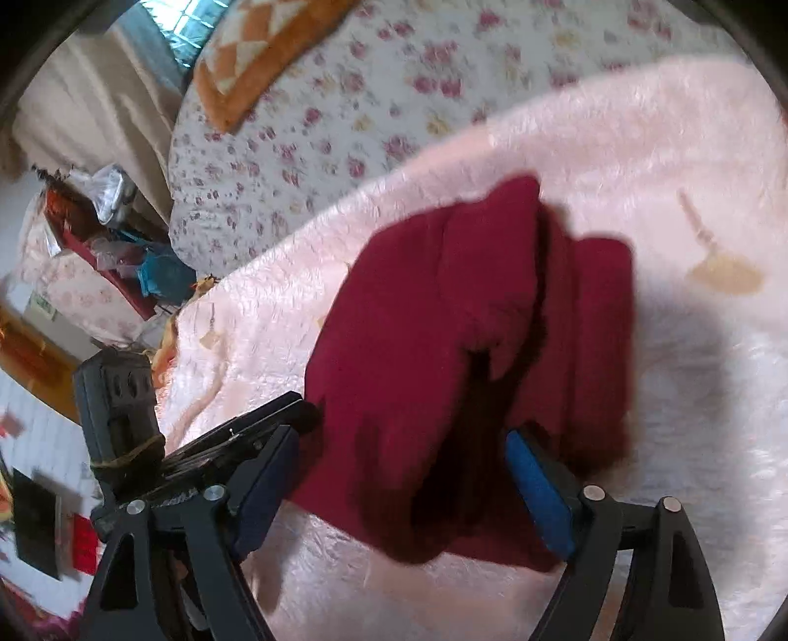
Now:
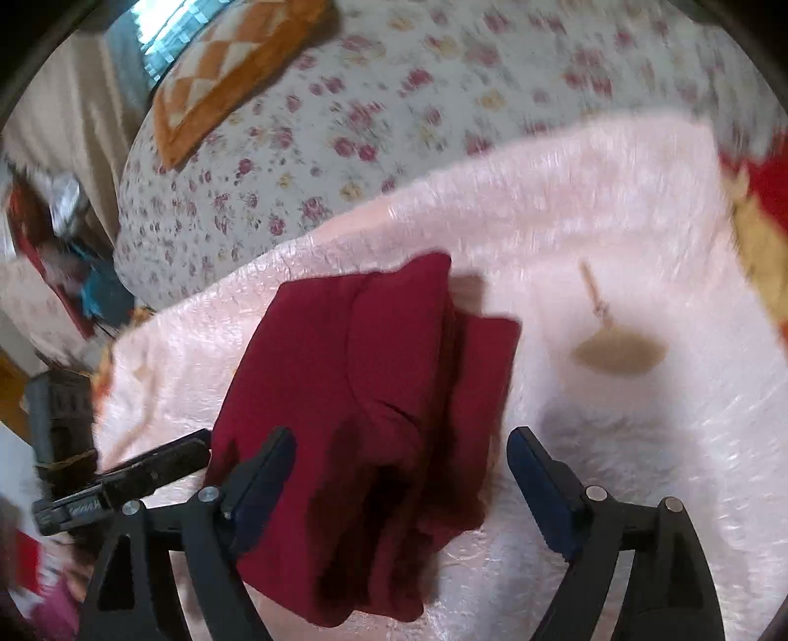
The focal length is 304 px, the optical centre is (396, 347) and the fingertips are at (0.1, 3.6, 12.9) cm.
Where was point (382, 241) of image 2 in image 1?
[484, 169]
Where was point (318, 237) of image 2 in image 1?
[410, 170]
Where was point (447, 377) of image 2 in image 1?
[569, 299]
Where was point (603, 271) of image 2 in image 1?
[700, 200]
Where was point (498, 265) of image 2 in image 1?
[603, 192]
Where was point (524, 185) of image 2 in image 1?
[619, 114]
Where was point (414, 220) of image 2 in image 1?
[516, 146]
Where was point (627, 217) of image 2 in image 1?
[711, 151]
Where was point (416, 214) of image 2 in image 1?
[518, 141]
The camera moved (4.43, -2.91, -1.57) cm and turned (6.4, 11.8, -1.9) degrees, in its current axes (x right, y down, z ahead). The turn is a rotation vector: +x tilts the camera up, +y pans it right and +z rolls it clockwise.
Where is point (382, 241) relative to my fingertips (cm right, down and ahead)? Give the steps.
Match in image 1: (484, 169)
Lens distortion: too large to triangulate
Depth by eye ≈ 26.8 cm
Right of the camera ≈ -1.2 cm
Down from the camera ≈ -9.7 cm
Offset = (right, down, depth) − fingertips = (-1.2, -9.7, 26.8) − (0.1, 3.6, 12.9) = (-1.3, -13.3, 13.9) cm
Would the fingertips close on that exact spot? no
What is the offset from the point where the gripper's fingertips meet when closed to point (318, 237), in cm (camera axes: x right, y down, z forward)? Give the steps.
Match in image 1: (410, 170)
Lens distortion: too large to triangulate
Depth by eye ≈ 29.3 cm
Right of the camera ≈ -8.1 cm
Down from the camera ≈ -11.4 cm
Offset = (right, down, depth) − fingertips = (-8.1, -11.4, 29.3) − (0.1, 3.6, 12.9) = (-8.2, -15.0, 16.4) cm
Would the fingertips close on that exact spot? no
